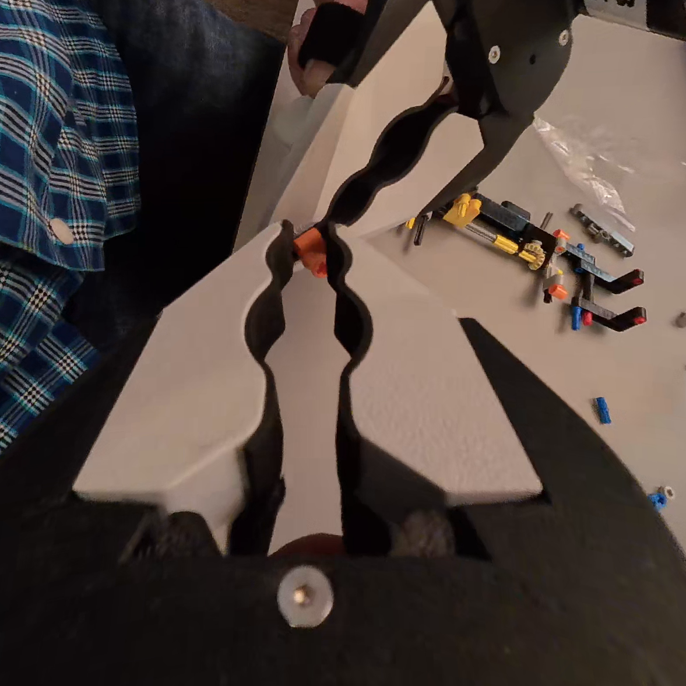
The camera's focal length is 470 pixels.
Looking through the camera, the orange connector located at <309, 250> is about 14.5 centimetres away.
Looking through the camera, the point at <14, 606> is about 5.4 centimetres away.
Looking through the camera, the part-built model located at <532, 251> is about 31.9 centimetres away.
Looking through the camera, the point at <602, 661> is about 5.3 centimetres away.
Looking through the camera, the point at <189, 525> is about 6.2 centimetres away.
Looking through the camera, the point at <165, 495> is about 6.5 centimetres away.
